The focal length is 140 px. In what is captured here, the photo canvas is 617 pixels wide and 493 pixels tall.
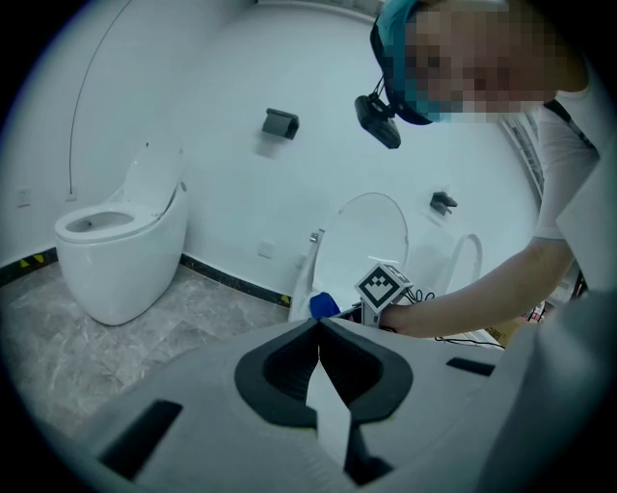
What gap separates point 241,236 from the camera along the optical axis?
81.5cm

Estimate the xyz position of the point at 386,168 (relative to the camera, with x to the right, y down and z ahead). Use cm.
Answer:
(43.8, -46.3, 74.7)

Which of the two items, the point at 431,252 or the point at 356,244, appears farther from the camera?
the point at 431,252

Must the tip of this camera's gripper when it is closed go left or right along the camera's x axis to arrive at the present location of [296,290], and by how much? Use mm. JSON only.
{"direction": "left", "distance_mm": 62}

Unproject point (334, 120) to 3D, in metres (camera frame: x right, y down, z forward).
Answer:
(0.126, -0.722, 0.673)

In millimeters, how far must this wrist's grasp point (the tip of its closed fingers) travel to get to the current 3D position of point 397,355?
67

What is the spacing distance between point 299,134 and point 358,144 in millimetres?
337

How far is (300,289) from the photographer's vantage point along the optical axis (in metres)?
0.490

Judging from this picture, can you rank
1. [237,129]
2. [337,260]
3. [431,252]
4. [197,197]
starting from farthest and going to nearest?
[431,252], [197,197], [237,129], [337,260]

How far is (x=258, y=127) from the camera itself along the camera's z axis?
26.34 inches

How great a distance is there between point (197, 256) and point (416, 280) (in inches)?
61.74

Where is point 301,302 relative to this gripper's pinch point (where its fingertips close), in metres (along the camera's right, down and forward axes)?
(-0.038, 0.105, 0.286)

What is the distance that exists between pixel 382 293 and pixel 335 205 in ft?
2.132

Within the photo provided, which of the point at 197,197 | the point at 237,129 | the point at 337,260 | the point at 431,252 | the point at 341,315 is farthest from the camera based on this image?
the point at 431,252

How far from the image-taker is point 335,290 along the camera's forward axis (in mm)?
515

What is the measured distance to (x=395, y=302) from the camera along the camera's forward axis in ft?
0.718

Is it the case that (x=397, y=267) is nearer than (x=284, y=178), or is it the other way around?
(x=397, y=267)

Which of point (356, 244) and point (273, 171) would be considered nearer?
point (356, 244)

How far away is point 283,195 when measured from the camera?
2.523ft

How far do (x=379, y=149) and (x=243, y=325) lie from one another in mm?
1242

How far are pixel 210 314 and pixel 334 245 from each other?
28.19 inches

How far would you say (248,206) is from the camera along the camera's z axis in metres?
0.776

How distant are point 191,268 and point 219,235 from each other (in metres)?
0.360

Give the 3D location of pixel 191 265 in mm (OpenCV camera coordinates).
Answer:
(-846, 129, 850)

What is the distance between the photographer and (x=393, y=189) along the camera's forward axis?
30.60 inches

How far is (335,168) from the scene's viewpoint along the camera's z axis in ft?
2.431

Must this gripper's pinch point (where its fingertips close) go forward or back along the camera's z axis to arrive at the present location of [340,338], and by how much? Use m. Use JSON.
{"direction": "back", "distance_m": 0.035}
